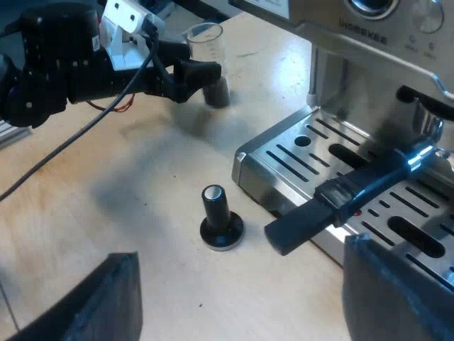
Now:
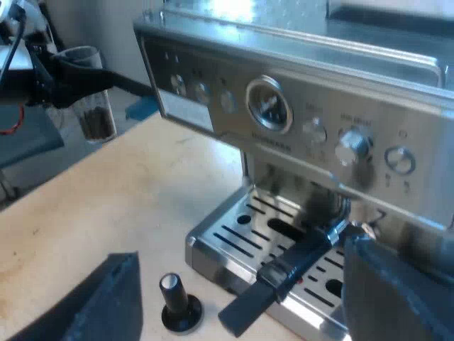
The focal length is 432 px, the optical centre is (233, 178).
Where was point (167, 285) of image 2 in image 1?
[210, 196]
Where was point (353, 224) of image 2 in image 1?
[438, 154]
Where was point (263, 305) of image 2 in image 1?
[319, 225]
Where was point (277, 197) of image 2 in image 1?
[344, 123]
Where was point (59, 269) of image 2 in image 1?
[102, 168]
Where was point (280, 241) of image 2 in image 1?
[340, 168]
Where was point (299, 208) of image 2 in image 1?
[368, 136]
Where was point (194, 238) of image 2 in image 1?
[244, 154]
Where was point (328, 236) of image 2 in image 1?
[409, 161]
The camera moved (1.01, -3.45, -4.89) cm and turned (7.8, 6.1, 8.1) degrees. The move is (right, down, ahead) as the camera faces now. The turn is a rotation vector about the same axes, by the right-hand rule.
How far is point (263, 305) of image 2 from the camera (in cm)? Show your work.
Match in image 1: (319, 225)
Lens distortion: small
Without the rotation = (319, 225) rotated by (-7.8, -6.1, -8.1) degrees = (283, 275)
Parallax in y = 275 - 305 = -30 px
Pixels from centre = 275 - 178 = 97 px
Depth = (focal length × move down - pixels from centre × move ahead) / parallax = (432 × (-3.45) - 97 × (-4.89)) / (-30) = (-1490.4 - (-474.33)) / (-30) = -1016.07 / (-30) = 33.9 cm
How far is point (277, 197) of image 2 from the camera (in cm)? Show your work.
Match in image 1: (344, 123)
Lens distortion: small
Without the rotation = (344, 123) rotated by (-7.8, -6.1, -8.1) degrees = (291, 171)
Parallax in y = 171 - 197 = -26 px
Pixels from centre = 171 - 178 = -7 px
Depth = (focal length × move down - pixels from centre × move ahead) / parallax = (432 × (-3.45) - (-7) × (-4.89)) / (-26) = (-1490.4 - 34.23) / (-26) = -1524.63 / (-26) = 58.6 cm
